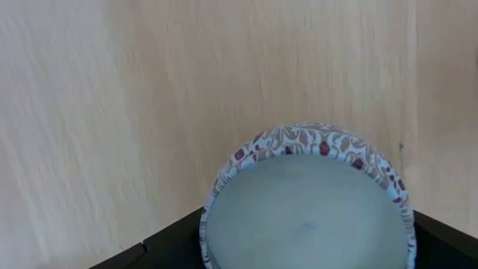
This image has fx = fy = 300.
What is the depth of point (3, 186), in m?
0.12
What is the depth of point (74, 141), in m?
0.12
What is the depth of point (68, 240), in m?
0.13
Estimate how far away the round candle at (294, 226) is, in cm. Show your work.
Real size ≈ 6.0 cm
Edges: (199, 226), (413, 226)
Apparent size = 413 - 199 = 214 px
Depth = focal length * real size / apparent size = 300 * 6.0 / 214 = 8.4 cm
